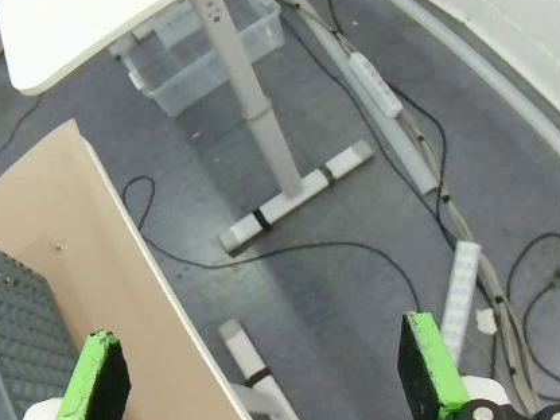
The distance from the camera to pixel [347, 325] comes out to 1.24 m.
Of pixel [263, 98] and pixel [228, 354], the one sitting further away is pixel [228, 354].
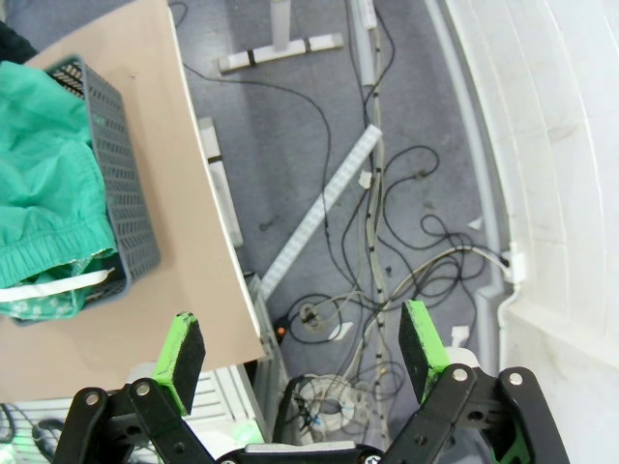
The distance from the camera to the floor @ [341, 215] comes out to 1.37 m.
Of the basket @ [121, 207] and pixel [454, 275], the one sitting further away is pixel [454, 275].
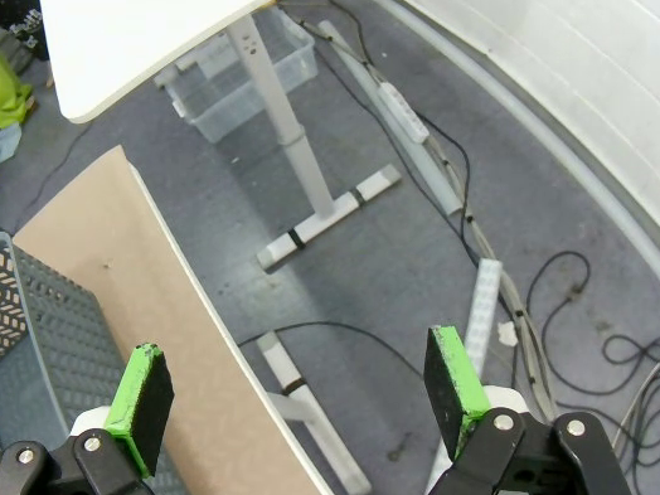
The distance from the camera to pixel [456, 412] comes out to 0.10 m.
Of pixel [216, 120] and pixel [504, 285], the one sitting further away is pixel [216, 120].
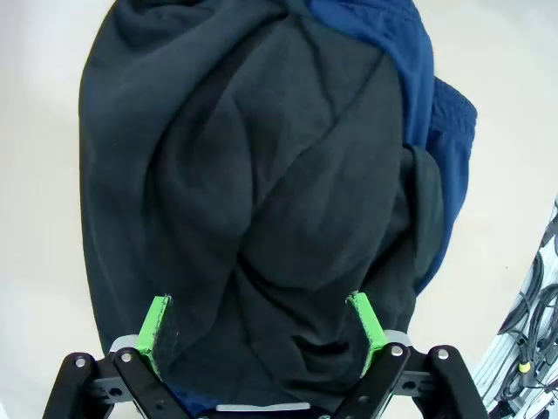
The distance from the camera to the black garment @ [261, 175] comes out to 0.14 m.
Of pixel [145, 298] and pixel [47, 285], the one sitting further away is pixel [47, 285].
